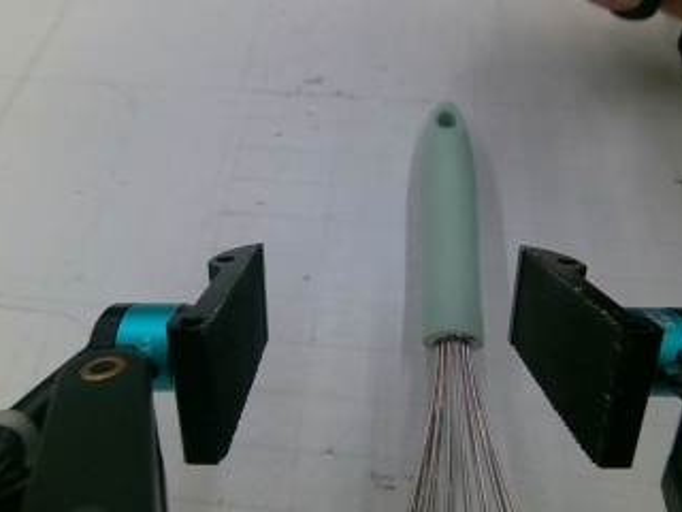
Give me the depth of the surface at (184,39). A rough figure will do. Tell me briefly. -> 27 cm.
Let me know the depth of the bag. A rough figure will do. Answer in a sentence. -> The camera can't see the bag from here.
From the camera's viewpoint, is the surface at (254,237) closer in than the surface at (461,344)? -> No
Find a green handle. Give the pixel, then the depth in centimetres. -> (450,229), 18 cm
